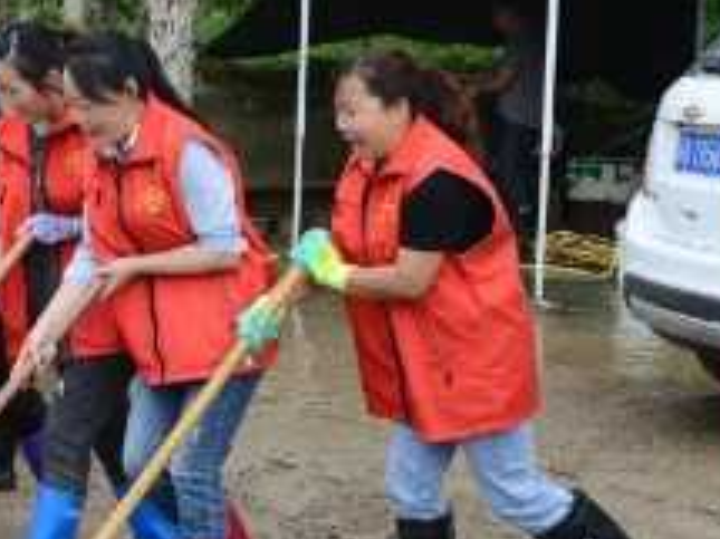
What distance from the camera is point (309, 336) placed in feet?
32.3

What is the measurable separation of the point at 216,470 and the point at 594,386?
3.69 m

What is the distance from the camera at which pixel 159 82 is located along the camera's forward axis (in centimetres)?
488

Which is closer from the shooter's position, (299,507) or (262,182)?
(299,507)

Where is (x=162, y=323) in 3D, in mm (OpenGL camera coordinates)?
(-490, -133, -4853)

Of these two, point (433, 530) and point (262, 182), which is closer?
point (433, 530)

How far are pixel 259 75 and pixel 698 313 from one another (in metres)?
8.16

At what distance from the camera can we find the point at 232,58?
1418cm

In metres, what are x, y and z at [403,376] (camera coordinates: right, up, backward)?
(0.10, -0.26, -4.74)

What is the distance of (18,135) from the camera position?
5607 mm

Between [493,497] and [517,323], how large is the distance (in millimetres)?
449

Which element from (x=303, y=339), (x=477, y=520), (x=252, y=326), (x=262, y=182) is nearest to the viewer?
(x=252, y=326)

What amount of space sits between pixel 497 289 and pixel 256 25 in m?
9.31

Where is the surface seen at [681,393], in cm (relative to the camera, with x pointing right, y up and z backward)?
(133, -52, -832)

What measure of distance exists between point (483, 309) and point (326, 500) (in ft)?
6.92

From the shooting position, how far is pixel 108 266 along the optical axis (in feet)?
15.9

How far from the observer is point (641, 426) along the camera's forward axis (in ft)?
25.1

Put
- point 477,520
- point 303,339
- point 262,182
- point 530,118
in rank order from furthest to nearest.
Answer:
point 262,182 → point 530,118 → point 303,339 → point 477,520

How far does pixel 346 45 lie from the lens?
15160 mm

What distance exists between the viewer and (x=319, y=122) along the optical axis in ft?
47.8

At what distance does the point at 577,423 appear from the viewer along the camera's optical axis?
7.68 metres

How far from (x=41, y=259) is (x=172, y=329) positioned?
1.03 meters
